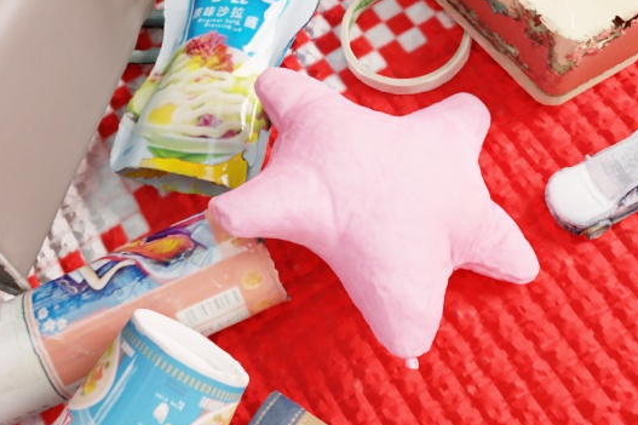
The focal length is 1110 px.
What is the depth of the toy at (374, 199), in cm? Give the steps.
Edges: (257, 78), (534, 280)
Physical size ~ 19.2 cm
Size in the image = sqrt((534 - 257)**2 + (280 - 78)**2) = 343 px
Distance = focal length * physical size / size in the image = 1110 * 19.2 / 343 = 62.1 cm
